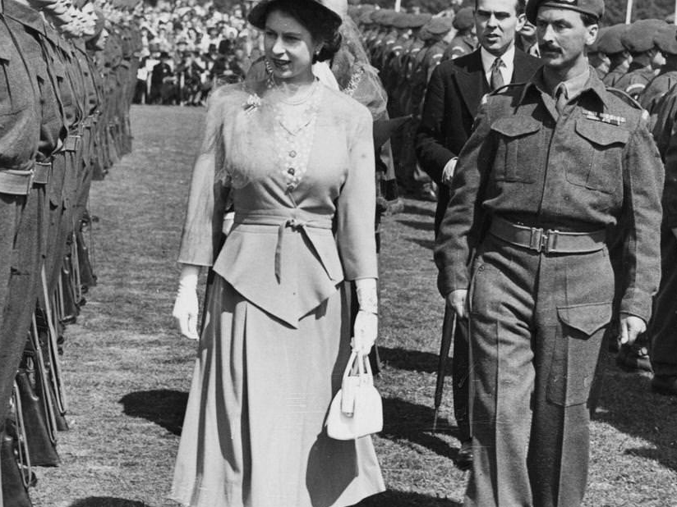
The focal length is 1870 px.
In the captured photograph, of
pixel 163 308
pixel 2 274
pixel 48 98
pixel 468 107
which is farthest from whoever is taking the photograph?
pixel 163 308

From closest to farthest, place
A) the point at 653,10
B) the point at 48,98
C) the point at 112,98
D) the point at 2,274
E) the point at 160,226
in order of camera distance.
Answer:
the point at 2,274 → the point at 48,98 → the point at 160,226 → the point at 112,98 → the point at 653,10

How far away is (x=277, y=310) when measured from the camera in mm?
6113

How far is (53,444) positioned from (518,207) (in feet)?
8.72

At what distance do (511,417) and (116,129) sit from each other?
1858 cm

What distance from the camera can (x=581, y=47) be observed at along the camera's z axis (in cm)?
694

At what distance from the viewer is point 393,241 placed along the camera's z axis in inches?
697

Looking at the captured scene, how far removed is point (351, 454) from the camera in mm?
6283

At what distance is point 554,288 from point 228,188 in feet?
4.33

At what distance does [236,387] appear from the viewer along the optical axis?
6.15 metres

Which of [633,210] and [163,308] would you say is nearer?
[633,210]

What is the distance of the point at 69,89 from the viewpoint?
30.7 ft

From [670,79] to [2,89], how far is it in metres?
7.71

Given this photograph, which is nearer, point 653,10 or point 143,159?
point 143,159

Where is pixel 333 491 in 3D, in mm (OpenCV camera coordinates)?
(-18, 798, 6248)

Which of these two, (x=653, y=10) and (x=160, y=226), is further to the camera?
(x=653, y=10)

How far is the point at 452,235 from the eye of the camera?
23.1 feet

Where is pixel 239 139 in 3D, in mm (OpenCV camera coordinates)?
(-327, -379, 6171)

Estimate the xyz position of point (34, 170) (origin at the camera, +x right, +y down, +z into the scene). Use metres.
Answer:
(-1.12, -0.31, 6.85)

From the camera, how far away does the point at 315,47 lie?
20.4 ft

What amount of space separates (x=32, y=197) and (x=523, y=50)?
3495 mm

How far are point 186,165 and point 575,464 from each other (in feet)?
60.0

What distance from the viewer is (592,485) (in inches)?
337
